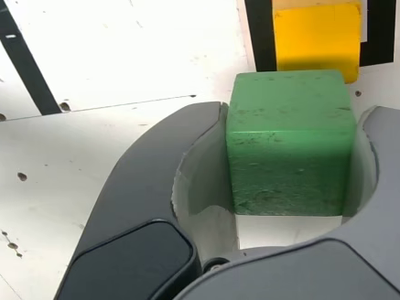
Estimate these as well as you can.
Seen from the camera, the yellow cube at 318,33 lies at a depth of 16.0 cm.
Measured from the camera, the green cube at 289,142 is 10.6 cm away.
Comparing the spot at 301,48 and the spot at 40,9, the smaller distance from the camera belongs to the spot at 301,48.
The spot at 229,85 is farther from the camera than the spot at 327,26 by 11.5 cm.
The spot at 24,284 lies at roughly 48.2 cm from the camera.
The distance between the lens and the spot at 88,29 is 26.6 cm.
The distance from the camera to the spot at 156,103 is 29.3 cm.
